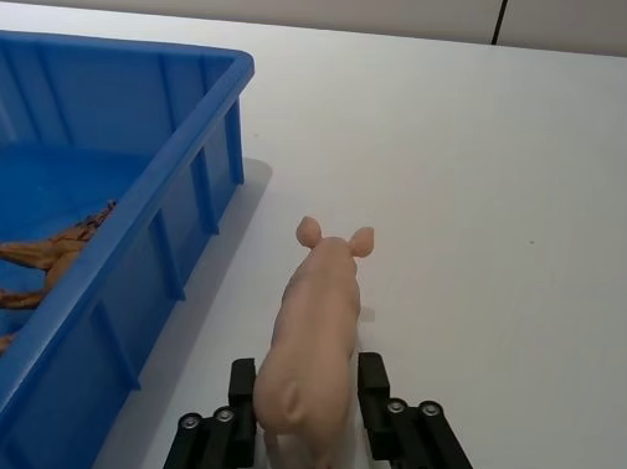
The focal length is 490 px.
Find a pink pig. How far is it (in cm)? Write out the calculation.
Location: (315, 348)
Edges: (271, 342), (354, 356)
Size in the image = √((354 − 271)² + (356 − 342)²) = 84 px
Real size ≈ 2.7 cm
Distance = focal length × real size ÷ size in the image = 490 × 2.7 ÷ 84 = 15.8 cm
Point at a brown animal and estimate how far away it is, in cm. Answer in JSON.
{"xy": [52, 253], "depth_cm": 20.5}
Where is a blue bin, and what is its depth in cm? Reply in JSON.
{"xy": [86, 46], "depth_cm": 26.6}
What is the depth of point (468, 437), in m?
0.179
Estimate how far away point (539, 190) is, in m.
0.293
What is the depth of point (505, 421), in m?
0.185
